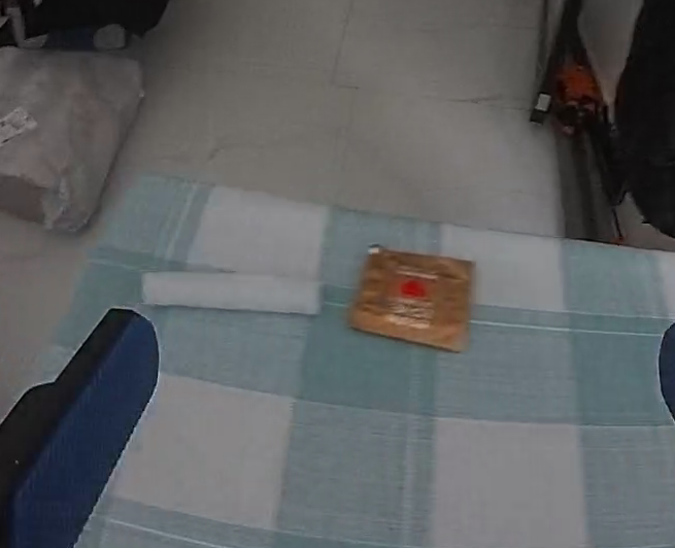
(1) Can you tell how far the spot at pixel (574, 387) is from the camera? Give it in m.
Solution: 0.323m
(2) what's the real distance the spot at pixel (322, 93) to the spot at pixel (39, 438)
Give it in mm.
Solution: 1155mm
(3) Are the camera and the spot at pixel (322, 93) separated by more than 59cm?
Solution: yes
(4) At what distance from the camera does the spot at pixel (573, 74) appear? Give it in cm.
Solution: 113.0cm
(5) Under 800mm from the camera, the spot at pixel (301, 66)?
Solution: no
